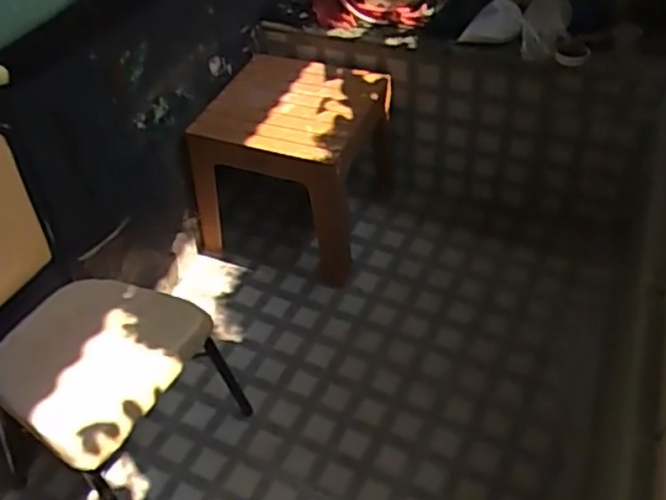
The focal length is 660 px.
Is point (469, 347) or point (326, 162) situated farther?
point (469, 347)

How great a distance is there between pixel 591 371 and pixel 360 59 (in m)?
0.998

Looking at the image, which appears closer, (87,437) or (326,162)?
(87,437)

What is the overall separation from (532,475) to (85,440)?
100.6 centimetres

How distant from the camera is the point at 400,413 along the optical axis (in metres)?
1.636

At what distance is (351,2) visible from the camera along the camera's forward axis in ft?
5.635

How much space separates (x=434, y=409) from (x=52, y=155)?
1.068 metres

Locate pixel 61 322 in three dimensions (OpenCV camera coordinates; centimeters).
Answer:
(-51.7, 13.9, 126.8)

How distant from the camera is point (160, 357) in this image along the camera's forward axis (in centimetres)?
120.5

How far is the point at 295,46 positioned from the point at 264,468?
1.093 metres

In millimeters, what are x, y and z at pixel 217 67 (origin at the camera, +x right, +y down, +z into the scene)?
(-302, -475, 1733)

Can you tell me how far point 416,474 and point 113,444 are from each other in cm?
71.6

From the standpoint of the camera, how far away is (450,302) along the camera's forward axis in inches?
73.63

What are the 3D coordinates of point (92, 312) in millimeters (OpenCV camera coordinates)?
(-461, 120, 1272)

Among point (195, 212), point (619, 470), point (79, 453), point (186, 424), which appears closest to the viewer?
point (79, 453)

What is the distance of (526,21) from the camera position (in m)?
1.687

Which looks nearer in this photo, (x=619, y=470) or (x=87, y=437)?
(x=87, y=437)

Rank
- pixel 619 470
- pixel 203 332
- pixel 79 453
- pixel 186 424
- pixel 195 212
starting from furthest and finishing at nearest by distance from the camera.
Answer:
pixel 195 212
pixel 186 424
pixel 619 470
pixel 203 332
pixel 79 453

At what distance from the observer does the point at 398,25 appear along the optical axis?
1805 millimetres

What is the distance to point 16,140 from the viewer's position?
1.174m

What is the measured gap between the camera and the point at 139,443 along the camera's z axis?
160.9 centimetres

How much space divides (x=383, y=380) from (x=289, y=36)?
0.949 m

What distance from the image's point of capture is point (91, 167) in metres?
1.534
